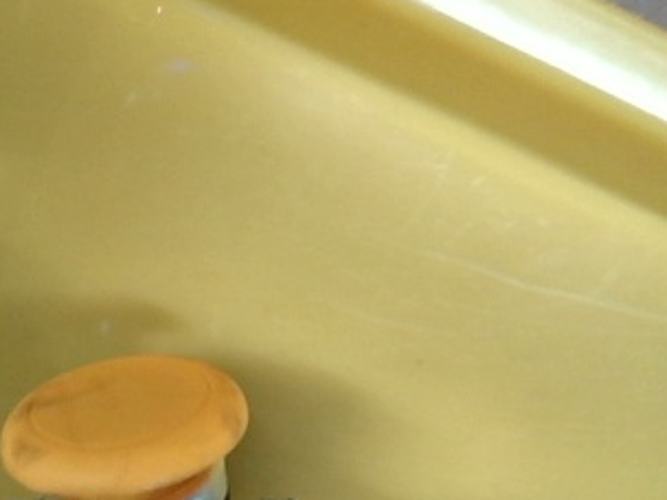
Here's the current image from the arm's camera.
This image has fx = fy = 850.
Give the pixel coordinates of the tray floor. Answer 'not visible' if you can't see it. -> 159,148
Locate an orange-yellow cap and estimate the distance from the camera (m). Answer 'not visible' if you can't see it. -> 126,433, 0.127 m
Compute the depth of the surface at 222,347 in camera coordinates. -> 0.167 m
